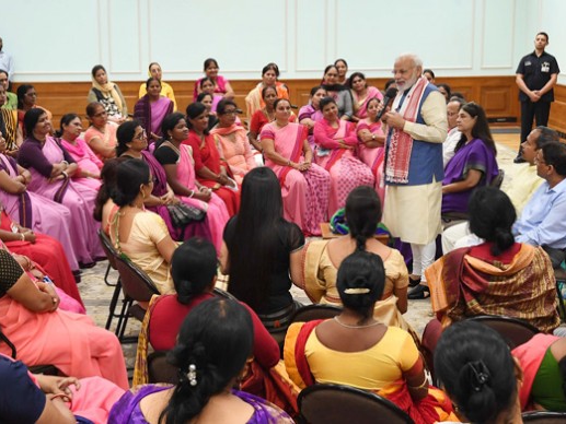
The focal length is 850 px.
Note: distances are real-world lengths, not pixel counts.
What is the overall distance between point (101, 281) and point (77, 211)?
58 cm

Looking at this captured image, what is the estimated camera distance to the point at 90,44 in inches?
488

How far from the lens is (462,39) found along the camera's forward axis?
12886 millimetres

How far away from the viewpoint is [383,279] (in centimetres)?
260

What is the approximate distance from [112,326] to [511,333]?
2592 millimetres

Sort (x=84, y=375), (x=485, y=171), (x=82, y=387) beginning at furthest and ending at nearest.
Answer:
1. (x=485, y=171)
2. (x=84, y=375)
3. (x=82, y=387)

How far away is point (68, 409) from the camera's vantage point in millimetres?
2421

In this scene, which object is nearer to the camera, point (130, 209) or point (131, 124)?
point (130, 209)

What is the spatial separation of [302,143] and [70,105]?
648 centimetres

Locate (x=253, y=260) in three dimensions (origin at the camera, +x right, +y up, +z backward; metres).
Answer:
(-0.12, -0.20, -3.53)

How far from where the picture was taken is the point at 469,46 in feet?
42.4

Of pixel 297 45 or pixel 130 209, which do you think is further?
pixel 297 45

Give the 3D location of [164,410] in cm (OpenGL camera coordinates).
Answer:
(-27, -45, -194)

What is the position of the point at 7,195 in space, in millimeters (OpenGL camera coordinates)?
(-1772, 109, -5461)

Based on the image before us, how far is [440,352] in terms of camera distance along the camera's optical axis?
1.88m

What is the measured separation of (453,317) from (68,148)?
3.94m

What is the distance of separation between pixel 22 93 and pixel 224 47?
18.6 feet

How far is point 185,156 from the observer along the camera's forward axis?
5.93 metres

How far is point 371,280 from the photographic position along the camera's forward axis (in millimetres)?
2544

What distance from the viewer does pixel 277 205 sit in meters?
3.62

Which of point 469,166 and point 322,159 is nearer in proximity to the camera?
point 469,166

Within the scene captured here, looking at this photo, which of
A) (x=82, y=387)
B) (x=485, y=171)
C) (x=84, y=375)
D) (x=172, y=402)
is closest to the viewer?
(x=172, y=402)

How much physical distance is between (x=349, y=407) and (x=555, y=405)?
57 centimetres
